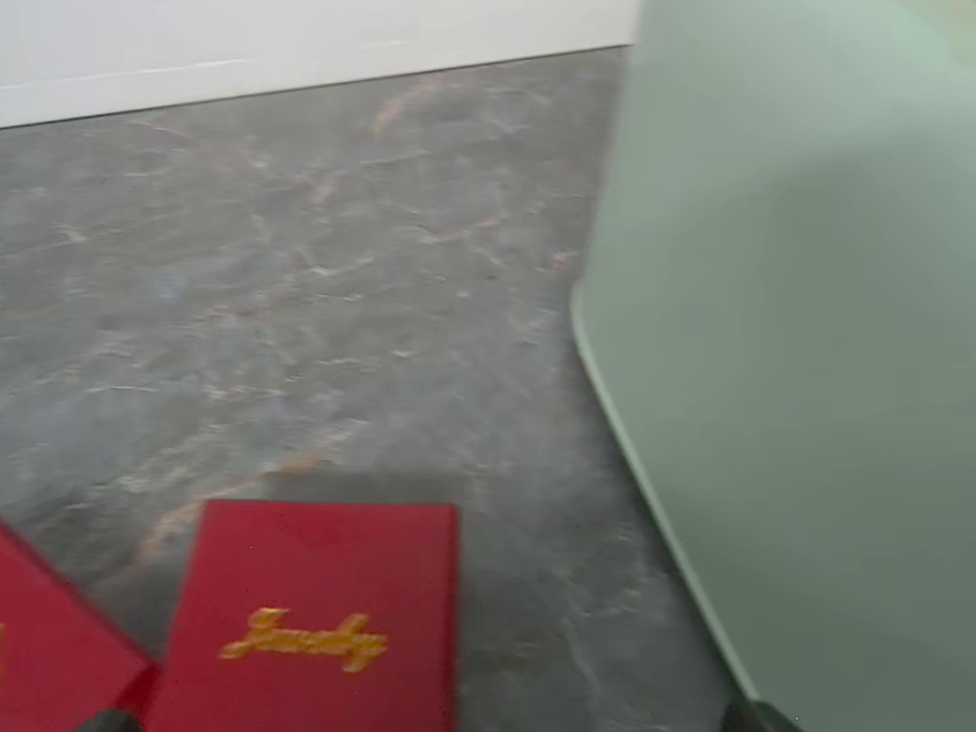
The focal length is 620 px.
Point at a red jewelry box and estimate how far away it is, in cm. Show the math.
Position in the image: (298, 725)
Edges: (157, 690), (453, 697)
Apparent span = sqrt((453 - 157)^2 + (697 - 690)^2) = 296 px
Actual span: about 8.1 cm
Depth = focal length * actual span / apparent span = 620 * 8.1 / 296 = 17.0 cm
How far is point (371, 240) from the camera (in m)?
0.327
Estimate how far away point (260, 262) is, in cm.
32.1
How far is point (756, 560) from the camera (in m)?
0.162
